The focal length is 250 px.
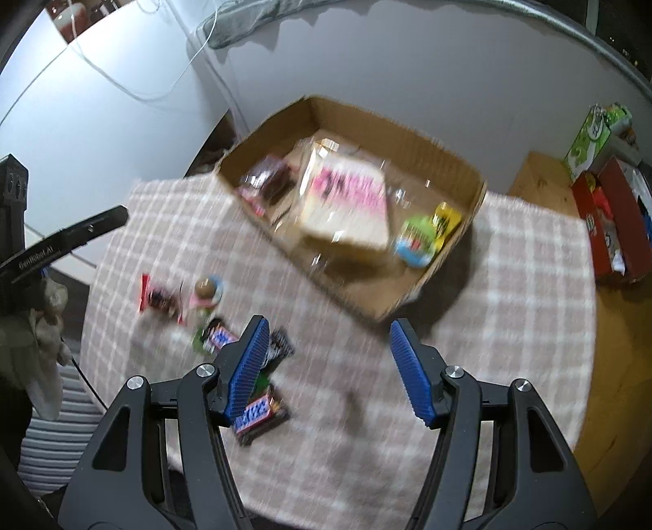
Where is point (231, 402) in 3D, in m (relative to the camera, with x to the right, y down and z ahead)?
(-0.030, 0.044, 0.064)

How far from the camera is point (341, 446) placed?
18.1cm

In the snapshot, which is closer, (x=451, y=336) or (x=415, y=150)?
(x=451, y=336)

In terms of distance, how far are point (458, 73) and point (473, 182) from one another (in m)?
0.458

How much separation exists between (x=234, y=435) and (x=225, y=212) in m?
0.274

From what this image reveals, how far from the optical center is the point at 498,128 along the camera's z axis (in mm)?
509

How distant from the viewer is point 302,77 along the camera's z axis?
0.546 meters

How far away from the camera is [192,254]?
0.302 metres

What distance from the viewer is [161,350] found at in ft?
0.837

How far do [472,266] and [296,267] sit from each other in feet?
0.600

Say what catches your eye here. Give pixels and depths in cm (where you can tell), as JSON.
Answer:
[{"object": "red box", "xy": [611, 220]}, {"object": "round chocolate ball", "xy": [208, 287], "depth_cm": 26.1}, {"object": "yellow sachet", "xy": [446, 220], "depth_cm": 22.8}, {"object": "cardboard box", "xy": [414, 151], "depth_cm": 24.0}, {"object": "dark red packet", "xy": [269, 183], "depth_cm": 27.4}, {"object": "wooden side table", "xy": [541, 183]}]

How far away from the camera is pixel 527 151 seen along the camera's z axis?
0.530 m

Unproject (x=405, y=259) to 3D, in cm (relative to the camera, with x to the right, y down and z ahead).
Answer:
(6.9, 0.1, 21.5)

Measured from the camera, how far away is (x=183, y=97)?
0.496 metres

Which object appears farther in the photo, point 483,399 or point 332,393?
point 332,393

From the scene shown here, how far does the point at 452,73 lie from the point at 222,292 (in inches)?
25.73

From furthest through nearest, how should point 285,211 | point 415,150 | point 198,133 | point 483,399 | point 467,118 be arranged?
point 198,133
point 467,118
point 285,211
point 415,150
point 483,399

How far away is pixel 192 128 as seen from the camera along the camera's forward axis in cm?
56.9
